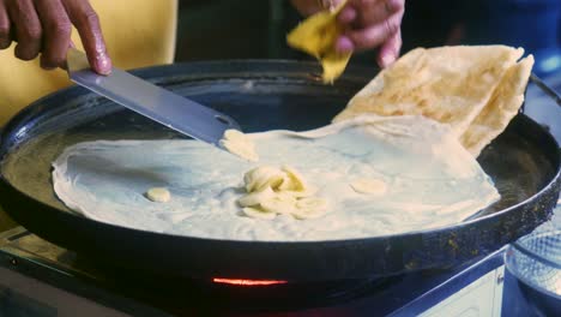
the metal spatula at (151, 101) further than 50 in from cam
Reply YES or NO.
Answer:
NO
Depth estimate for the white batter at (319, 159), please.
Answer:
104.8 cm
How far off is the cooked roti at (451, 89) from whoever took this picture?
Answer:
109.7 cm
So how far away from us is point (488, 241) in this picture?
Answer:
84.7 cm
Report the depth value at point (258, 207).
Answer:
93.9 cm
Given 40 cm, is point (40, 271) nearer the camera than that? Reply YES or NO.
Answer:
NO
